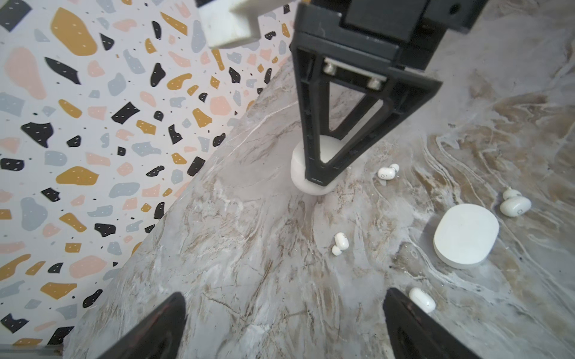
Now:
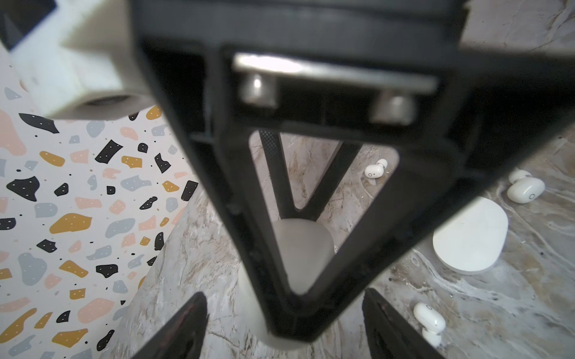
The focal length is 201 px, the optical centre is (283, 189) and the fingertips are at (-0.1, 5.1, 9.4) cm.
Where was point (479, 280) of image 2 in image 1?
[467, 274]
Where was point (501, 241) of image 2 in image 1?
[490, 244]
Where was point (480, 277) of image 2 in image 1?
[468, 272]
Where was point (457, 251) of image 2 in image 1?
[453, 246]
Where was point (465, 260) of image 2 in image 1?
[459, 255]
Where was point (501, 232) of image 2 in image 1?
[492, 236]
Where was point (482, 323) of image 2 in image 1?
[465, 308]
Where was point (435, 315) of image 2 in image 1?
[428, 297]
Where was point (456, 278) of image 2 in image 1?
[448, 271]
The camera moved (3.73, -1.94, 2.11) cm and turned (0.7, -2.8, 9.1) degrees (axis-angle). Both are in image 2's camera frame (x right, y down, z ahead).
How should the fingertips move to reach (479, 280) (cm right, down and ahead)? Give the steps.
Match in image 1: (467, 274)
Lens distortion: small
With the camera's turn undone = (467, 274) rotated by (-0.7, 2.8, -9.1) degrees = (499, 249)
Parallax in y = 249 - 280 = -31 px
Pixels from centre = 249 - 189 = 60 px
Depth = (focal length * move down - pixels from centre * move ahead) / parallax = (201 * (-1.94) - 60 * 2.11) / (-31) = (-389.94 - 126.6) / (-31) = -516.54 / (-31) = 16.7 cm
Right of the camera ~ 16.3 cm
Down from the camera ~ 7.0 cm
From the fingertips = (right, down, depth) - fingertips = (16.3, 7.0, 16.7) - (-0.1, 5.1, 9.4) = (16.4, 1.9, 7.3) cm
Between the fingers? no
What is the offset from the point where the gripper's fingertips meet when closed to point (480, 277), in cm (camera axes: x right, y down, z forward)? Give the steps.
Match in image 1: (468, 272)
Lens distortion: small
With the camera's turn undone = (468, 272) rotated by (-0.7, 2.8, -9.1) degrees = (500, 246)
Parallax in y = 246 - 277 = -31 px
Pixels from centre = 246 - 189 = 57 px
Depth = (focal length * move down - pixels from centre * move ahead) / parallax = (201 * (-1.94) - 57 * 2.11) / (-31) = (-389.94 - 120.27) / (-31) = -510.21 / (-31) = 16.5 cm
Right of the camera ~ 16.2 cm
Down from the camera ~ 6.7 cm
From the fingertips = (right, down, depth) - fingertips = (16.2, 6.7, 16.5) - (-0.1, 5.1, 9.4) = (16.3, 1.6, 7.1) cm
Between the fingers? no
